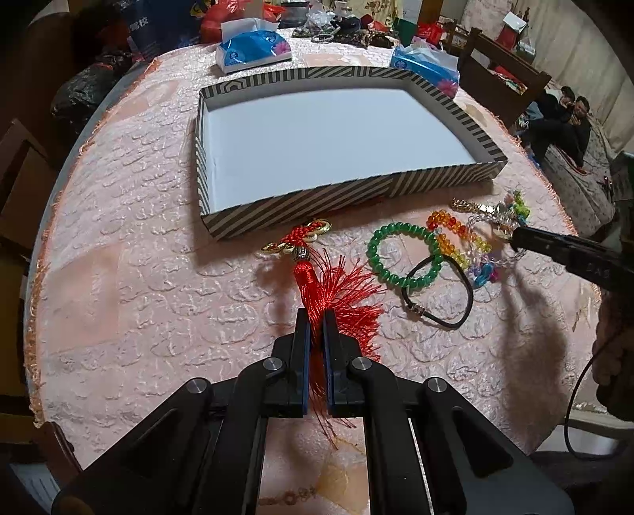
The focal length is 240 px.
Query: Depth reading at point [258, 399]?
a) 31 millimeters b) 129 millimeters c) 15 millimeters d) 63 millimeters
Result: d
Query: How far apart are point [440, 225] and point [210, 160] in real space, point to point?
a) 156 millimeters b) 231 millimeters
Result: b
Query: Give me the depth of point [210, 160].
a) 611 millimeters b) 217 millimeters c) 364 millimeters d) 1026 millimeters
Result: b
